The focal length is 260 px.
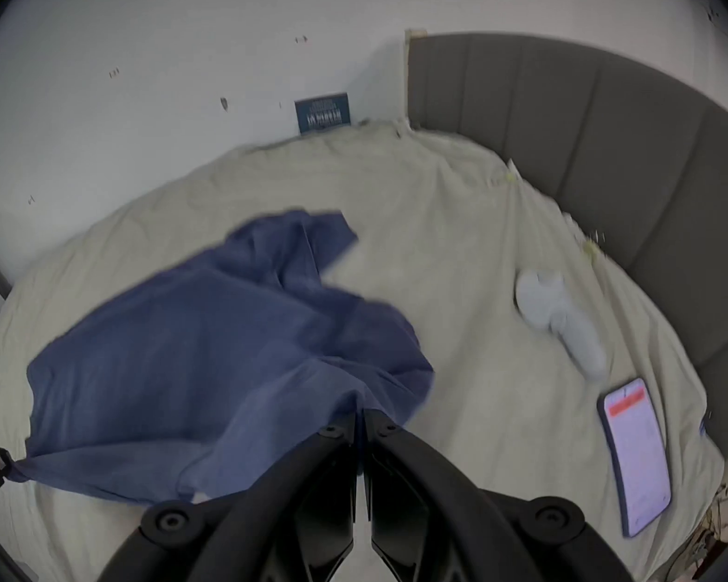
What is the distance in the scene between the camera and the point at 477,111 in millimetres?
423

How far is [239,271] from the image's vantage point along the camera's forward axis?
283 mm

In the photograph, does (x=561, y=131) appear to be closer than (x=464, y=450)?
No

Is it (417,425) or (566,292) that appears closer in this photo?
(417,425)

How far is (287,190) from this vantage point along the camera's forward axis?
0.437 meters

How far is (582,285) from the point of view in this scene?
240 millimetres

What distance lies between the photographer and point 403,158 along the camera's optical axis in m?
0.473

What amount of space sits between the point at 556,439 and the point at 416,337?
0.158 m

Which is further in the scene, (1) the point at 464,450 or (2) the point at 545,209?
(2) the point at 545,209

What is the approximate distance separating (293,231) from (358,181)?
0.579ft

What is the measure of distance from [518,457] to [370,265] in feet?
0.779

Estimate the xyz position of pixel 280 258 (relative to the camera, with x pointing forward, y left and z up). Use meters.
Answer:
(0.291, 0.096, 0.038)

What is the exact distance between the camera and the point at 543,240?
28.5cm

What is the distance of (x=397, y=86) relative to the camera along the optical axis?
2.386 ft

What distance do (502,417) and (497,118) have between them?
488mm

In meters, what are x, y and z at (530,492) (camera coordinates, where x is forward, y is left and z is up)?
(0.138, -0.131, -0.156)

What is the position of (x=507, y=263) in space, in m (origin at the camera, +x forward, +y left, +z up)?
(0.274, -0.165, 0.032)

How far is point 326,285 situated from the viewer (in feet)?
0.882

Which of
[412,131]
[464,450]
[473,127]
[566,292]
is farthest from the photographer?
[412,131]

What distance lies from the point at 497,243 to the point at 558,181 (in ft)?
0.549

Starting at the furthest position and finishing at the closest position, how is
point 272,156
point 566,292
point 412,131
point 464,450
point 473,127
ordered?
1. point 272,156
2. point 412,131
3. point 473,127
4. point 566,292
5. point 464,450

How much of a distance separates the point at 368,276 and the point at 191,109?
0.839 meters

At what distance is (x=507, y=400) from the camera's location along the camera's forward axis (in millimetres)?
188
